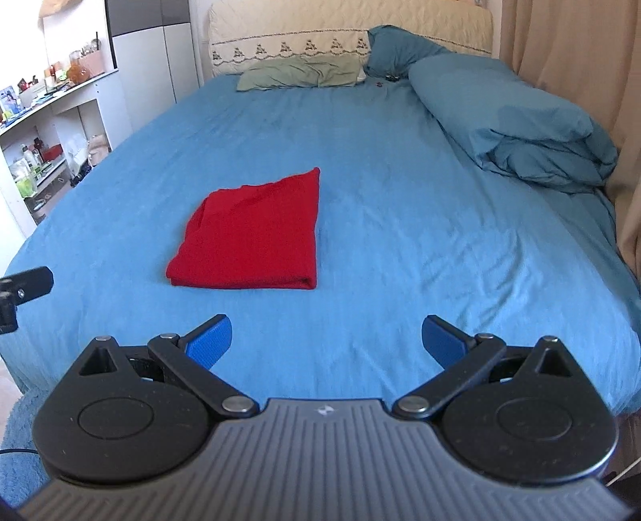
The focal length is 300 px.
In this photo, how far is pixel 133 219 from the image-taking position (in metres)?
0.580

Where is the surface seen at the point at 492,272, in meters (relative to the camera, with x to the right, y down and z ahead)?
(0.259, 0.018, 0.419)

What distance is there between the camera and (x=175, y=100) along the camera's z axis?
150.1 centimetres

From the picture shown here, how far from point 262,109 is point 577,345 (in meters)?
1.320

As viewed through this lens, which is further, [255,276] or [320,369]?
[255,276]

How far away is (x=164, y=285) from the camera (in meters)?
0.424

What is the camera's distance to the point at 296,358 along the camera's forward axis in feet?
1.099

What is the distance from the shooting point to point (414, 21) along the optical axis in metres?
1.263

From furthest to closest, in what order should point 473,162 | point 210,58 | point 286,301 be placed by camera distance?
point 210,58, point 473,162, point 286,301

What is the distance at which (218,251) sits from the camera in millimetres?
453

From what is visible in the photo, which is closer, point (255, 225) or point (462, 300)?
point (462, 300)

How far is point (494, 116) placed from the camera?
1.891 ft

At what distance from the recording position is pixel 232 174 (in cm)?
70.2

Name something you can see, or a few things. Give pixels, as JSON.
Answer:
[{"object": "curtain", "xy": [568, 60]}]

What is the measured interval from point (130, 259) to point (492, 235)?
2.186 ft

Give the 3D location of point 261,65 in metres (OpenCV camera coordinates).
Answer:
(-0.402, -1.177, 1.509)

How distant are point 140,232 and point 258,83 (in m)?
1.147

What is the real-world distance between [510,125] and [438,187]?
0.259 m
